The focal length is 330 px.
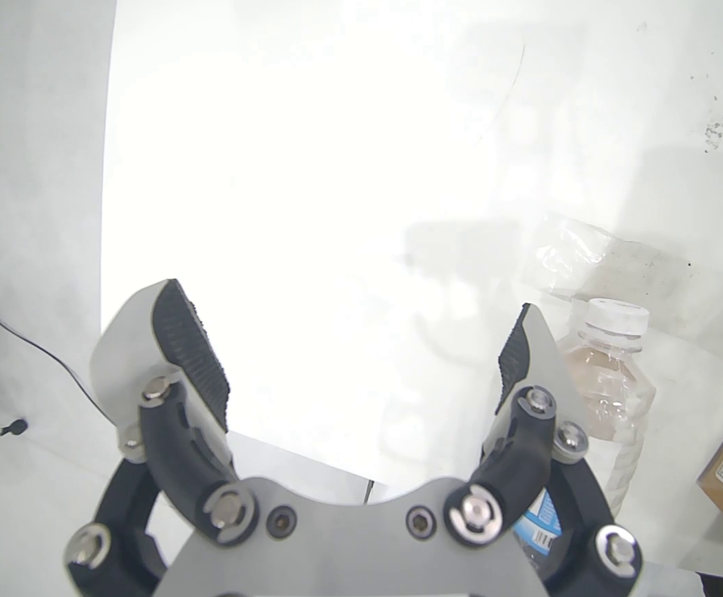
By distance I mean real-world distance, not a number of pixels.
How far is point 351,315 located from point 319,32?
187mm

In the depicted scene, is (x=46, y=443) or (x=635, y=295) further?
(x=46, y=443)

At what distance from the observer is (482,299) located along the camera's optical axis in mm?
223

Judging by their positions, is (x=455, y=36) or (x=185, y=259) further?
(x=185, y=259)

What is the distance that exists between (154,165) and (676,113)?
34.6 cm

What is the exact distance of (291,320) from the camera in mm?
252

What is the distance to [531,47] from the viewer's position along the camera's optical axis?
179mm

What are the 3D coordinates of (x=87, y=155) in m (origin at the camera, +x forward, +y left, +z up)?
(0.922, 0.831, 0.431)

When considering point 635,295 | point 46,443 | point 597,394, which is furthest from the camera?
point 46,443

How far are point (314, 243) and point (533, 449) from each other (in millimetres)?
187

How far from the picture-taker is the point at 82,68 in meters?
0.869

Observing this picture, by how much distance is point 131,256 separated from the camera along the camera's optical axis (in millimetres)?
262

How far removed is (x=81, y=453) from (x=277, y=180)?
1607 mm

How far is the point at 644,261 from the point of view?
0.198 metres

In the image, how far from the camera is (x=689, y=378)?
0.212m

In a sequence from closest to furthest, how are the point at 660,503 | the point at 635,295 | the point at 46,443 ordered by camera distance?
the point at 635,295 → the point at 660,503 → the point at 46,443

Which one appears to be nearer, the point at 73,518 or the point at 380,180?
the point at 380,180

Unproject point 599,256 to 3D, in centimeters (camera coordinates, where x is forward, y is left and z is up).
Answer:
(20.2, -14.9, 2.6)

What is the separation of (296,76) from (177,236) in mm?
147

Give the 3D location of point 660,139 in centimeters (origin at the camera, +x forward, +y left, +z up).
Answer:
(18.0, -17.5, 9.3)

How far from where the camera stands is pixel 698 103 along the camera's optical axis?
17.1 cm

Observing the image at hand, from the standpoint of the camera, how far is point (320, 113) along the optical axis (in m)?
0.209

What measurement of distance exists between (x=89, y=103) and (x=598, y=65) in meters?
1.263
